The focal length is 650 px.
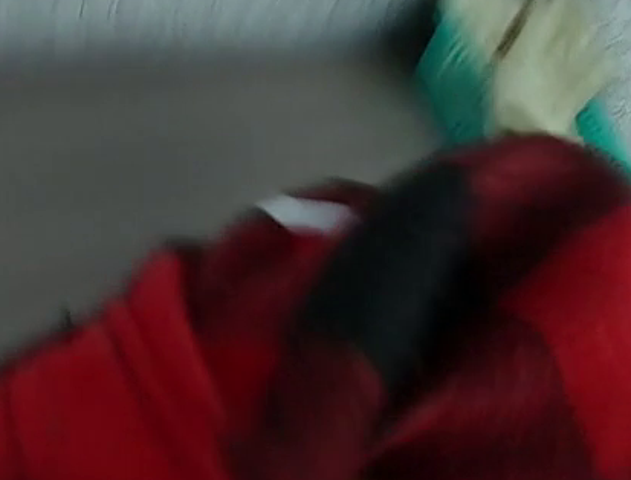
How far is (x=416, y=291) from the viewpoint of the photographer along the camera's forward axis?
7.6cm

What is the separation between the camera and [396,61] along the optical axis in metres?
0.761

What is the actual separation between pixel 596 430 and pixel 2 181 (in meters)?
0.398

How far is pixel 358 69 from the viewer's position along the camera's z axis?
2.294 ft

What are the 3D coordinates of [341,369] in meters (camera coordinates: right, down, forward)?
(0.003, 0.014, 0.068)

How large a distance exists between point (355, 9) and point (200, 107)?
21.9 cm

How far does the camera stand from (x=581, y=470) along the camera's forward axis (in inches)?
3.34

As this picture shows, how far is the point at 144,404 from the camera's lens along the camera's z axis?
0.217ft

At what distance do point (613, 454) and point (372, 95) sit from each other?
0.636 meters

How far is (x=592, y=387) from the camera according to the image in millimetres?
84

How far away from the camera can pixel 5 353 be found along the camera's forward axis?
0.343 m

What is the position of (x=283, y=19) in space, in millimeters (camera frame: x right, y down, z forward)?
(-28, -211, 593)

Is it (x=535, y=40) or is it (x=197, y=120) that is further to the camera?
(x=535, y=40)

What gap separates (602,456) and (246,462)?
0.182 ft

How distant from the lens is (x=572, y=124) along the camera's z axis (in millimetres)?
773

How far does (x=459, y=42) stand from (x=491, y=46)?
0.262ft

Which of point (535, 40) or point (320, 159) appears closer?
point (320, 159)

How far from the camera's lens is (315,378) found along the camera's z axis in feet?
0.223

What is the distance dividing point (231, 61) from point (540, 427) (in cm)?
53.9

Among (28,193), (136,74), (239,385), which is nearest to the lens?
(239,385)

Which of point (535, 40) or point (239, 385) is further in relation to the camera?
point (535, 40)

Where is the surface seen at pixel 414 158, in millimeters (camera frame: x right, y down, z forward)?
(108, -87, 686)

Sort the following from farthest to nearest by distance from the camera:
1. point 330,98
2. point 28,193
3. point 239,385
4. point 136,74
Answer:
point 330,98, point 136,74, point 28,193, point 239,385
